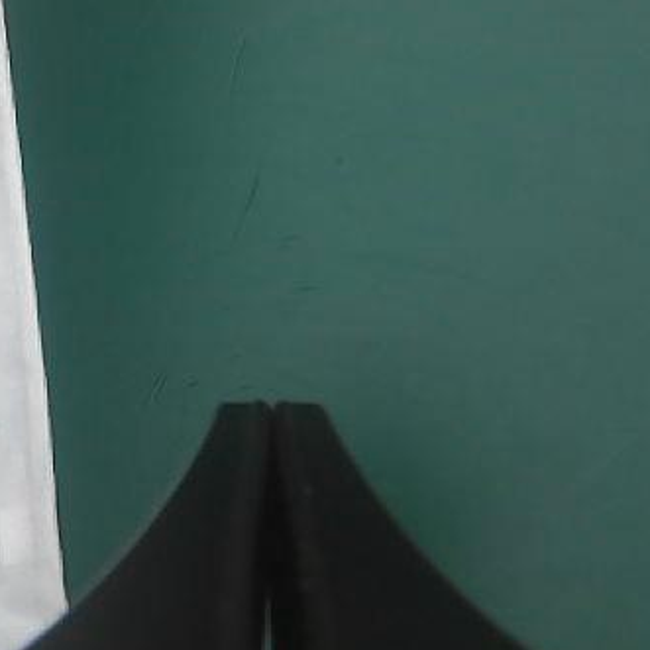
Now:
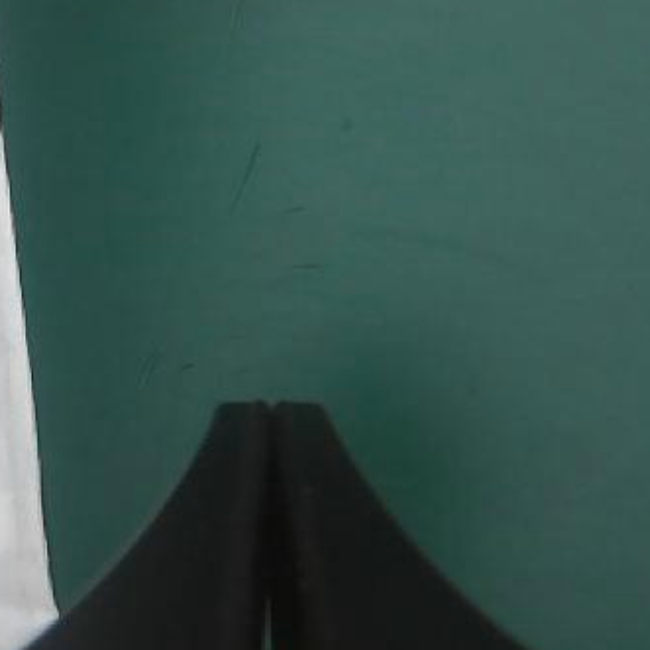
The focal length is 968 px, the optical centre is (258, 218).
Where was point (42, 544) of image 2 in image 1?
[57, 554]
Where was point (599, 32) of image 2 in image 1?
[566, 76]
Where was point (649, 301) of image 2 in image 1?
[618, 317]
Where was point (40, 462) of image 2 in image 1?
[55, 477]
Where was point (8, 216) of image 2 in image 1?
[27, 248]
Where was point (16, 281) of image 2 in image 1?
[34, 308]
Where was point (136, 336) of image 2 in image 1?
[145, 357]
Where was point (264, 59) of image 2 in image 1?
[262, 103]
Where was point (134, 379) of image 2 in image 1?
[144, 398]
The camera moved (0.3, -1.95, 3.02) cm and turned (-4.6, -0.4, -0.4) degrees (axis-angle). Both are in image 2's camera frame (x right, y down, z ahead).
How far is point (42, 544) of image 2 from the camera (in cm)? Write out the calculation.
In image 1: (57, 554)
Lens distortion: small
Without the rotation = (57, 554) rotated by (4.6, 0.4, 0.4) degrees = (67, 467)
Shift in y = 467 - 544 = -77 px
Pixels from centre = 467 - 218 = 249 px
Depth = (focal length * move down - pixels from centre * move ahead) / shift = (968 * (-1.95) - 249 * 3.02) / (-77) = (-1887.6 - 751.98) / (-77) = -2639.58 / (-77) = 34.3 cm
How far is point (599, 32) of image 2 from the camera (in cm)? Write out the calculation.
In image 1: (566, 76)
Lens distortion: small
Without the rotation = (566, 76) rotated by (4.6, 0.4, 0.4) degrees = (579, -3)
Shift in y = -3 - 32 = -35 px
Pixels from centre = -3 - 218 = -221 px
Depth = (focal length * move down - pixels from centre * move ahead) / shift = (968 * (-1.95) - (-221) * 3.02) / (-35) = (-1887.6 - (-667.42)) / (-35) = -1220.18 / (-35) = 34.9 cm
